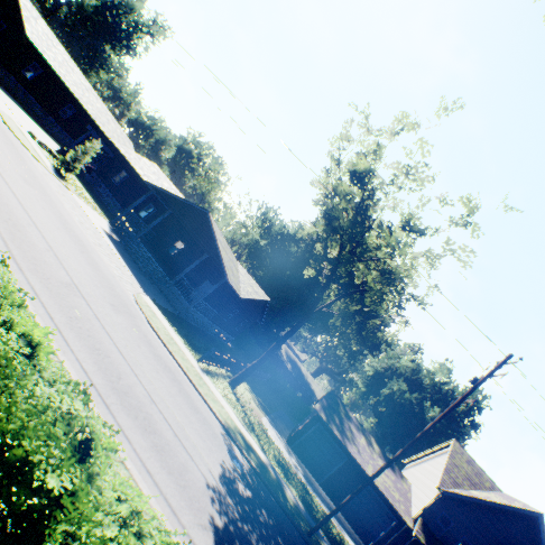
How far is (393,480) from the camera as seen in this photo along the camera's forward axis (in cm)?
2724

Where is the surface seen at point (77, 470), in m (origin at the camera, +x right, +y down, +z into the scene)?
(-1.99, 2.03, 3.54)

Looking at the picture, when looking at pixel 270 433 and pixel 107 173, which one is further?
pixel 107 173

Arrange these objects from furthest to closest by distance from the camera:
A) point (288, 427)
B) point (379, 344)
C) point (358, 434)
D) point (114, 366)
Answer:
point (379, 344) > point (288, 427) > point (358, 434) > point (114, 366)

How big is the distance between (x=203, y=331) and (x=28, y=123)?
2206cm

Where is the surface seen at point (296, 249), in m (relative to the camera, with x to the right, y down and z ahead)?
(3.53, -3.12, 52.16)

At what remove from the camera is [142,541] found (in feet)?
11.8

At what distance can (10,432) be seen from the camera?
344cm

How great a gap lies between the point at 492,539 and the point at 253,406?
771 inches

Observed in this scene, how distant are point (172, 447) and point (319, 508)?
48.4 feet

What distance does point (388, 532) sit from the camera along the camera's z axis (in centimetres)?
2447

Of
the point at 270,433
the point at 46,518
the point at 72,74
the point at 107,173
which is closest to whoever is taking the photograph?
the point at 46,518

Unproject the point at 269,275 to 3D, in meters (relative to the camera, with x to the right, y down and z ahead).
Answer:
(-0.36, 0.58, 52.38)

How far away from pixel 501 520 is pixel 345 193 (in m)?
25.9

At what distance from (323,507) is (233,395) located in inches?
361

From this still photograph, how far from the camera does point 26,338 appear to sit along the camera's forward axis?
4690mm

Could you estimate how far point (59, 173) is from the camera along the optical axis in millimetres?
26836

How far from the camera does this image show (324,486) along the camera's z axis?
2596cm

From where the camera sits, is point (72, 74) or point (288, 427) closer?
point (288, 427)

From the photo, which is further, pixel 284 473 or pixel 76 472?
pixel 284 473

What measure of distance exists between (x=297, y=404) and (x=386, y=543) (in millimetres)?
24719

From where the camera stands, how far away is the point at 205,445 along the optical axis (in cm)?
1214

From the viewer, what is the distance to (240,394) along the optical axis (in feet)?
83.0
